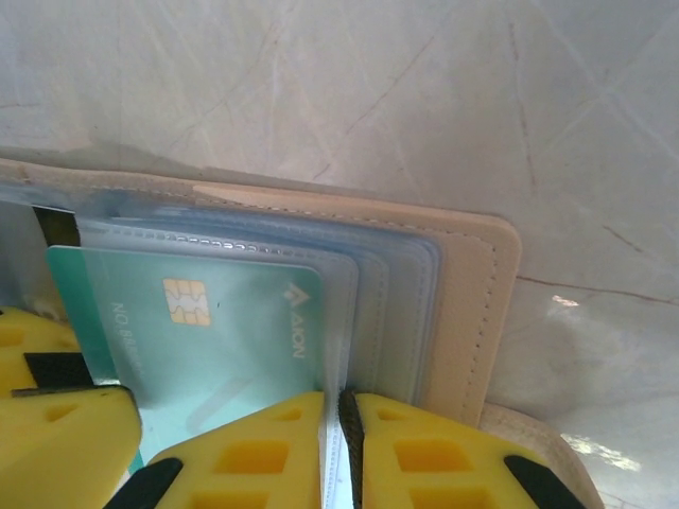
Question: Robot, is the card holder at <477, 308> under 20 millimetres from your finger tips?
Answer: No.

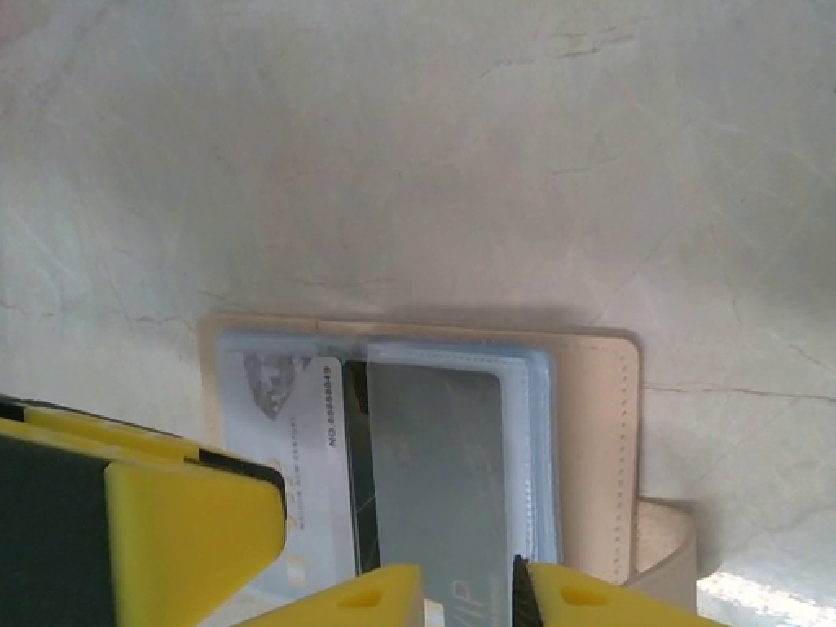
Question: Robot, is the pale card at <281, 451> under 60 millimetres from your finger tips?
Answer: No.

